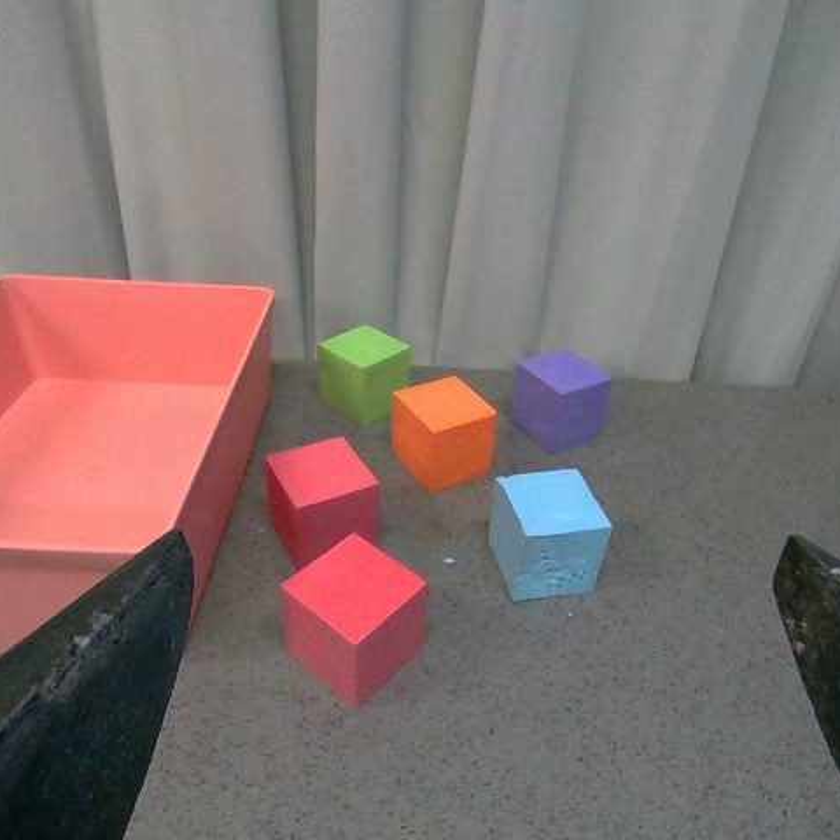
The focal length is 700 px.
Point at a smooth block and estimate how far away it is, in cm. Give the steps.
Position in the image: (354, 608)
Endpoints: (304, 664), (402, 566)
Size in the image = sqrt((402 - 304)**2 + (664 - 566)**2) = 139 px
Actual size ~ 8.0 cm
Depth = focal length * actual size / size in the image = 700 * 8.0 / 139 = 40.3 cm
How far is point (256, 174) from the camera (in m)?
0.62
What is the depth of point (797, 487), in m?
0.59
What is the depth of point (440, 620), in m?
0.45
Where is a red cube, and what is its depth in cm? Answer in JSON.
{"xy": [322, 490], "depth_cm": 45.5}
